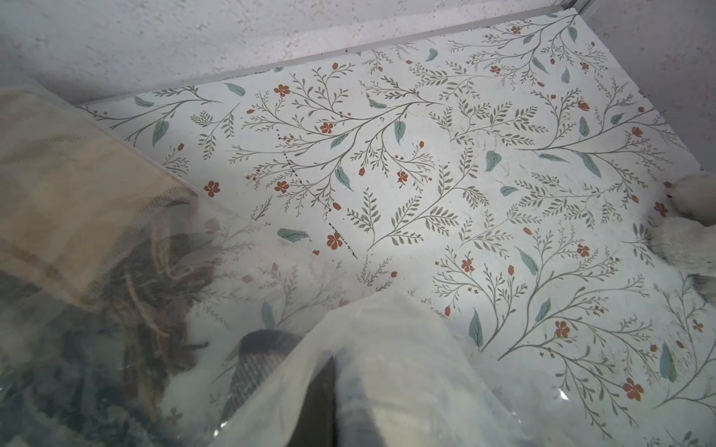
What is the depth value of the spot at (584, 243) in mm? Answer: 262
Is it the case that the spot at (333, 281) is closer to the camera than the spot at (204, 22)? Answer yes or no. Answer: Yes
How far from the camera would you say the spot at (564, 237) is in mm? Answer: 263
